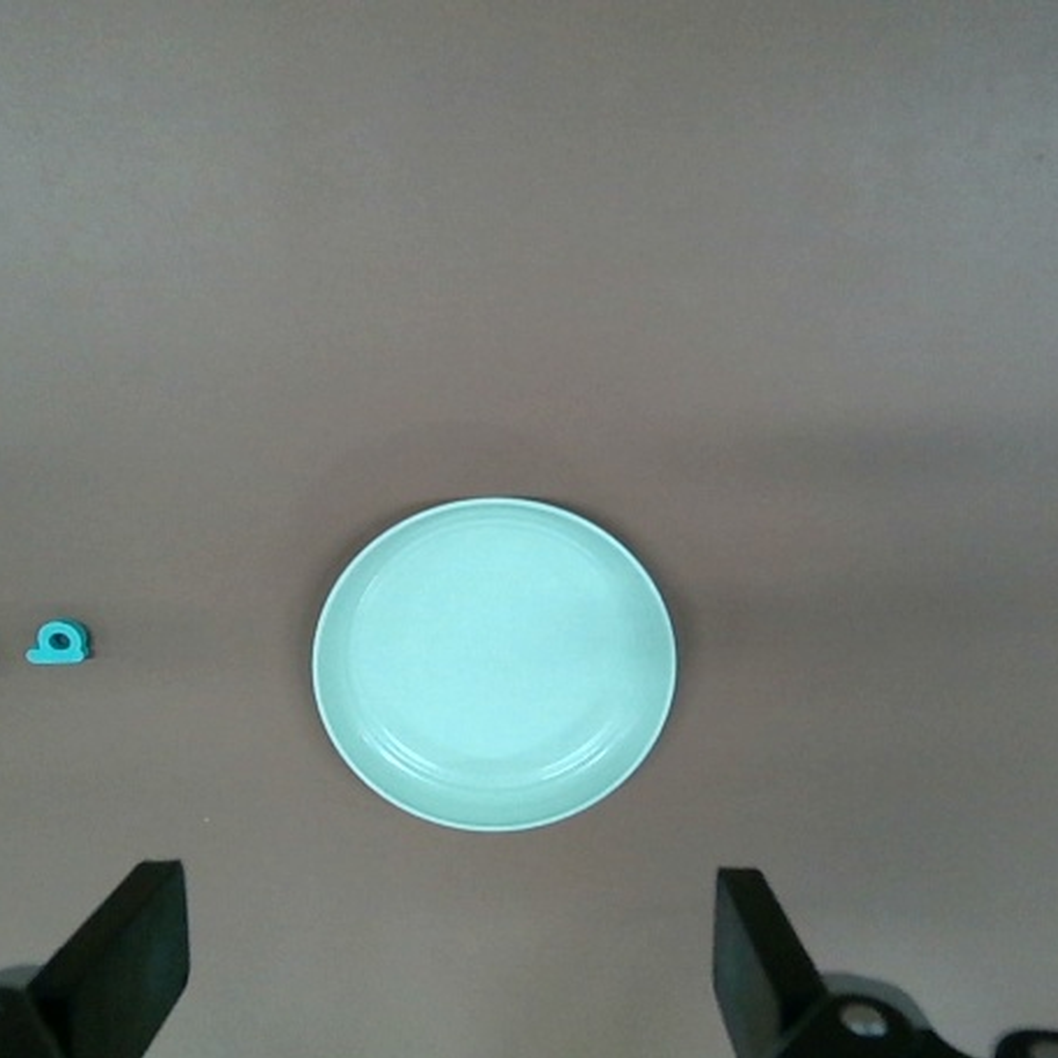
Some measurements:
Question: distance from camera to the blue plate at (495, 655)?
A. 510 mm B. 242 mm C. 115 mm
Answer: A

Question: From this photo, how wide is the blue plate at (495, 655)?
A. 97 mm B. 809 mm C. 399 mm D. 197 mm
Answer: D

